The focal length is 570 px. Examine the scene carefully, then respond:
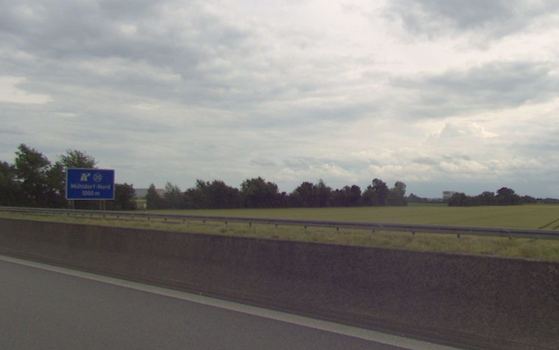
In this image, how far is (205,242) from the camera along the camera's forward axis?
890 centimetres

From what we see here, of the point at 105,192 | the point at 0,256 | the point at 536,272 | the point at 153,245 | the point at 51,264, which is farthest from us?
the point at 105,192

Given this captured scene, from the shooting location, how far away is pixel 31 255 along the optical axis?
43.4 ft

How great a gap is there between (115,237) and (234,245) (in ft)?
11.6

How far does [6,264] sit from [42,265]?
3.14 feet

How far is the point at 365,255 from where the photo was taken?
21.6ft

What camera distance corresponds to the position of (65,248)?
1239 centimetres

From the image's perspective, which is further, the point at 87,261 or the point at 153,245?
the point at 87,261

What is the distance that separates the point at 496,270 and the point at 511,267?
15cm

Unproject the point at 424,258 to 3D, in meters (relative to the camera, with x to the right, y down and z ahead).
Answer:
(1.56, 0.86, 5.92)

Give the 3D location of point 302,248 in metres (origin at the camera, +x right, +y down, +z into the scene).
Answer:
(0.31, 0.91, 7.28)

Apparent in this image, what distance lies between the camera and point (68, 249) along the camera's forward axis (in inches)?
478

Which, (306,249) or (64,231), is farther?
(64,231)

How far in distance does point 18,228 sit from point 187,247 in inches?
280

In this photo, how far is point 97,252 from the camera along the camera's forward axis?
442 inches

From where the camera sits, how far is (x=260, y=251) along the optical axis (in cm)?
789

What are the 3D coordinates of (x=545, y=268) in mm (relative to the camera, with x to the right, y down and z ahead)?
(2450, 829, 5010)

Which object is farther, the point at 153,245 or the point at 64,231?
the point at 64,231

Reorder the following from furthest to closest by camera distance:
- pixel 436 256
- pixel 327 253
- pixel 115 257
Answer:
pixel 115 257, pixel 327 253, pixel 436 256

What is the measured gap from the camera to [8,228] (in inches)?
590

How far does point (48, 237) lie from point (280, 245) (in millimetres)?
7401

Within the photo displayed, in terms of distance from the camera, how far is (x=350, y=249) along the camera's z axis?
6.68m

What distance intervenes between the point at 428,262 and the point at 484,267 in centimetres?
63
